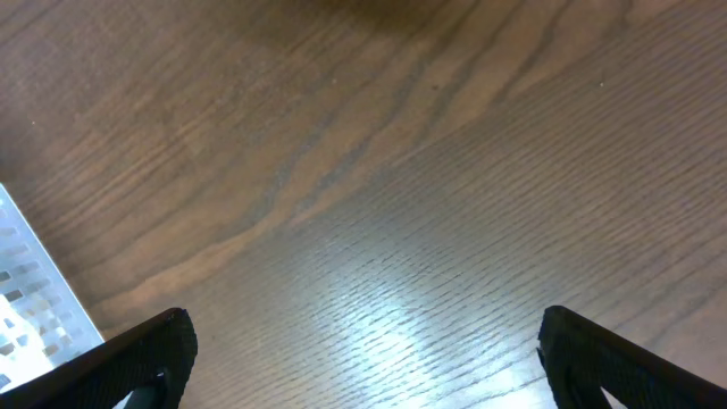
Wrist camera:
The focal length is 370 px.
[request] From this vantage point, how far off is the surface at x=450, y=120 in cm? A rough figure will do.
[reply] About 21 centimetres.
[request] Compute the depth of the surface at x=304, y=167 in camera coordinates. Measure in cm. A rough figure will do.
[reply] About 23 centimetres.
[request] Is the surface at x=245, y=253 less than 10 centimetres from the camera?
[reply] No.
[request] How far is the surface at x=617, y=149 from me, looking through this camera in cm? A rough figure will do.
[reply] About 20 centimetres.
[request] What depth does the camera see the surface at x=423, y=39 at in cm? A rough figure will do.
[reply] About 20 centimetres.
